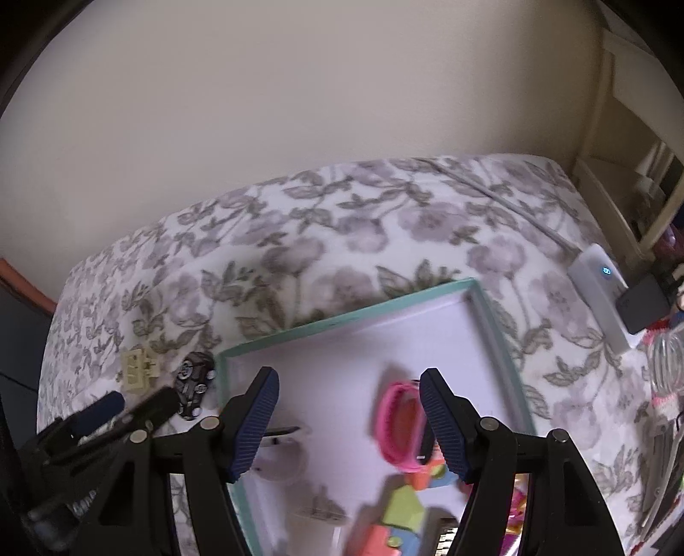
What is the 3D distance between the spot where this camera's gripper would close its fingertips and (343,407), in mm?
79

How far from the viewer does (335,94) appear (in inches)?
9.94

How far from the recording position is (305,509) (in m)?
0.154

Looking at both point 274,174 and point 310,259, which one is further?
point 274,174

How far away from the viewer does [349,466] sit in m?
0.172

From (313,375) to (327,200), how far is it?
0.202 m

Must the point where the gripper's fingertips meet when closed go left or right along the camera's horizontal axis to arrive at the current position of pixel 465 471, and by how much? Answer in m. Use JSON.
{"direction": "right", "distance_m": 0.031}

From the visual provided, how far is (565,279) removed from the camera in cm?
19.8

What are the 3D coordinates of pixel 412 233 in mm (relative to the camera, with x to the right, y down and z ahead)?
(66, -68, 254)

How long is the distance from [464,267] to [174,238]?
1.331 feet

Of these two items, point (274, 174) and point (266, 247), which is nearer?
point (266, 247)

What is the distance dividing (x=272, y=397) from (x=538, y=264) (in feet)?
0.857

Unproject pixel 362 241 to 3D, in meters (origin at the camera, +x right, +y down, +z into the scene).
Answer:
(0.016, -0.060, 0.261)

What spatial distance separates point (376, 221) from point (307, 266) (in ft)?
0.286

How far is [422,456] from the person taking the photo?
0.131 m

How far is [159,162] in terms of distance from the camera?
0.301m

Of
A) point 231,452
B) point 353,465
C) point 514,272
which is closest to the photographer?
point 231,452

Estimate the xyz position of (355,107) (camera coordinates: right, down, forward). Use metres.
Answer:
(0.011, -0.246, 0.268)

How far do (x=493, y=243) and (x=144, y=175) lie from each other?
1.726 ft

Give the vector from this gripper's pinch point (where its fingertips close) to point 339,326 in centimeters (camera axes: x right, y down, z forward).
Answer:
(-0.7, -1.6, 8.0)

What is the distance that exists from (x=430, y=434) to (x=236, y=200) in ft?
1.221

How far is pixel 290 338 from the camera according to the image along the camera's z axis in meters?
0.209

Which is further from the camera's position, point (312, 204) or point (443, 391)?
point (312, 204)

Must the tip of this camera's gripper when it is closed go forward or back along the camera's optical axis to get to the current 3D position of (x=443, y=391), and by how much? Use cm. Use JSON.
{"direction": "back", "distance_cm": 4.4}

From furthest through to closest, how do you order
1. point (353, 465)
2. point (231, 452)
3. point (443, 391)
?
point (353, 465) → point (443, 391) → point (231, 452)

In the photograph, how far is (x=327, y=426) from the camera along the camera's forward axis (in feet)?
0.620

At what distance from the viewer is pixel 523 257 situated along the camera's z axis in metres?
0.218
